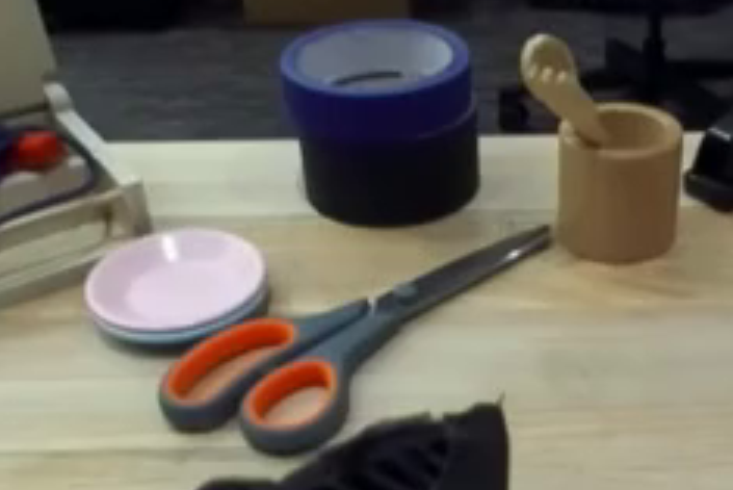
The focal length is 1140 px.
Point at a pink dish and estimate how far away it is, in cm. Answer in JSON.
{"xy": [176, 279], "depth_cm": 52.8}
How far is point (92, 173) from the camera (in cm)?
58.7
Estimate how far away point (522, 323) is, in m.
0.51
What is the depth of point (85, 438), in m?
0.45
